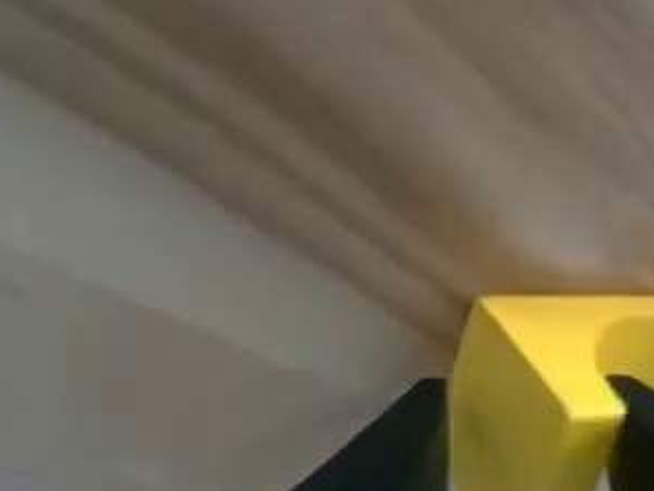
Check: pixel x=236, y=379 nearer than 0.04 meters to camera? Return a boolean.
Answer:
false
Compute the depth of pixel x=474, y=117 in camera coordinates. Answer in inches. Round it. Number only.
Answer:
4
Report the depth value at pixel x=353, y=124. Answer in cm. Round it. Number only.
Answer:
9
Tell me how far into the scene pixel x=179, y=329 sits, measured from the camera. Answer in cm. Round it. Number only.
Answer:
10
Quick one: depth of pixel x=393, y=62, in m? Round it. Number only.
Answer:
0.09
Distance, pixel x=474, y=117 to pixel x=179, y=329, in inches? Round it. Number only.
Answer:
2
